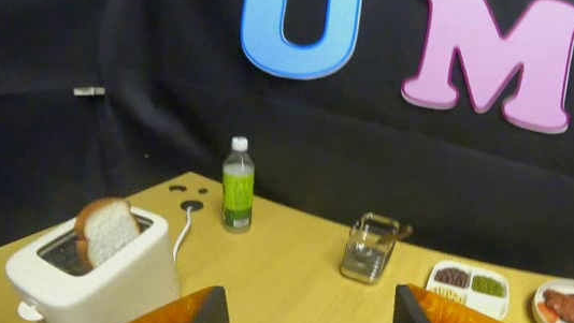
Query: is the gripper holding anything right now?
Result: no, nothing
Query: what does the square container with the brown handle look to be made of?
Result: clear glass or plastic
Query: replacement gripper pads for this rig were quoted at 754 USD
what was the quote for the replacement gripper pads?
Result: 754 USD
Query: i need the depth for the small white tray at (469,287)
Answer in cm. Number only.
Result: 51.3
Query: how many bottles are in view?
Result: one
